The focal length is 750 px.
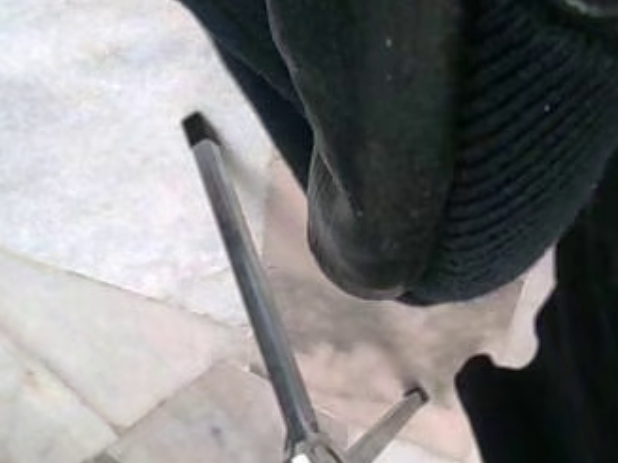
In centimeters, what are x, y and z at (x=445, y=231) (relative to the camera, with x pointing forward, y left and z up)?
(6.8, -1.3, 0.0)

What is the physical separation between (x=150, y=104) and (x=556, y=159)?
28.69 inches

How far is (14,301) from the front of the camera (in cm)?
87.8

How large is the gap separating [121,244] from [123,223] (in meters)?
0.026

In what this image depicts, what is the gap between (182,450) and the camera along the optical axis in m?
0.969

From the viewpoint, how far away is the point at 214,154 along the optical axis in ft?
2.367

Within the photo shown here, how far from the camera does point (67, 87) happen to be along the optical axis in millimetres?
756

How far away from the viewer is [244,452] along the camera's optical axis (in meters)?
0.967

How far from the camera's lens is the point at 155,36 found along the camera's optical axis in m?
0.727

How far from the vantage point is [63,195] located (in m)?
0.811

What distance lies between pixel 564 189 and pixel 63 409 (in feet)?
3.168

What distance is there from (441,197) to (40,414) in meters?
0.976

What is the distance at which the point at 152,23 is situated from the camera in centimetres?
72.2

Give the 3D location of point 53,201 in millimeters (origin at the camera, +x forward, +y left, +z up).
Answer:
(816, 259, 29)

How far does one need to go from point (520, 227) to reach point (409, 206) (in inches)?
0.41

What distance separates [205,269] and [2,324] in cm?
24.4

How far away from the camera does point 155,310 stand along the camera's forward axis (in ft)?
2.876

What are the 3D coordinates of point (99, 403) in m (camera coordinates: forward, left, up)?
(0.940, 0.254, -0.213)

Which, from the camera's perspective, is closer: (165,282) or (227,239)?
(227,239)
